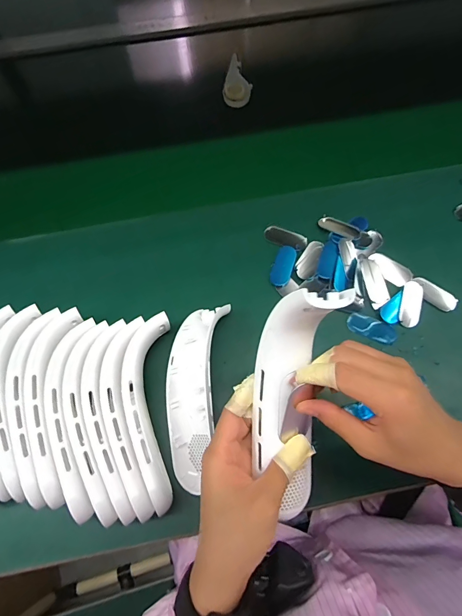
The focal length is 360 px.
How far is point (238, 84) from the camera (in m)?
0.589
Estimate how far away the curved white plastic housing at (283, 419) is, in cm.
27.3
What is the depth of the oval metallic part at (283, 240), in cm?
48.3
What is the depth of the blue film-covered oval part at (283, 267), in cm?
46.8
